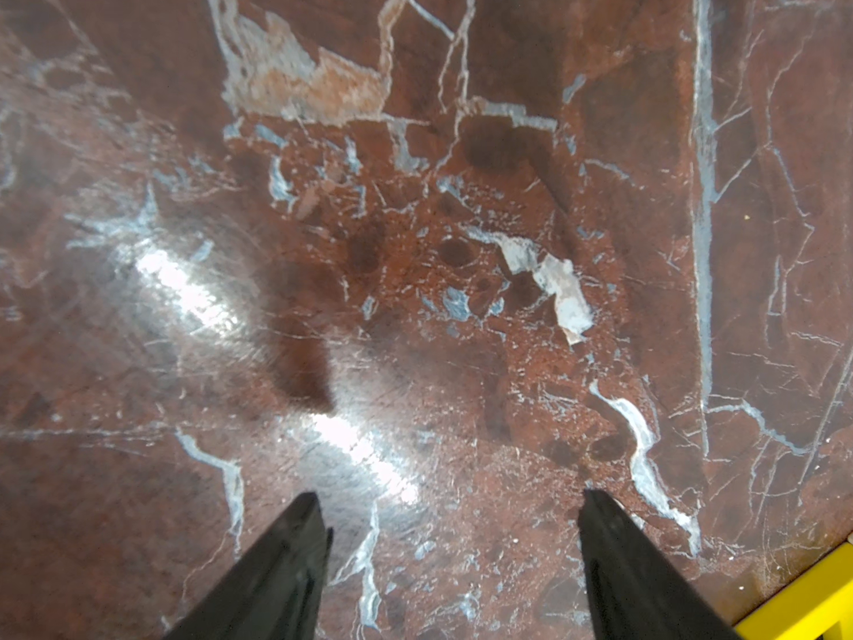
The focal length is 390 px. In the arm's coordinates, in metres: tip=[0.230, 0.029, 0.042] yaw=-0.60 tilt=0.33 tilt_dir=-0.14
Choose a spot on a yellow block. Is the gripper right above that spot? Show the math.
Yellow block: at (829, 602)
Where the gripper would land: (423, 424)
Offset right in the picture ≈ 0.225 m
Offset up in the picture ≈ -0.148 m
Picture right, in the arm's axes = (cos(yaw), sin(yaw)) = (cos(-0.60), sin(-0.60)) = (0.825, -0.565)
Picture up, in the arm's axes = (-sin(yaw), cos(yaw)) = (0.565, 0.825)
Move = offset right * picture right + offset up * picture up = 0.225 * (0.825, -0.565) + (-0.148) * (0.565, 0.825) = (0.102, -0.249) m
Target = tip + move = (0.230, 0.029) + (0.102, -0.249) = (0.332, -0.220) m
Length of the move = sqrt(0.102^2 + (-0.249)^2) = 0.269 m
Lined up (within 0.02 m)? 0.269 >= 0.02, so no
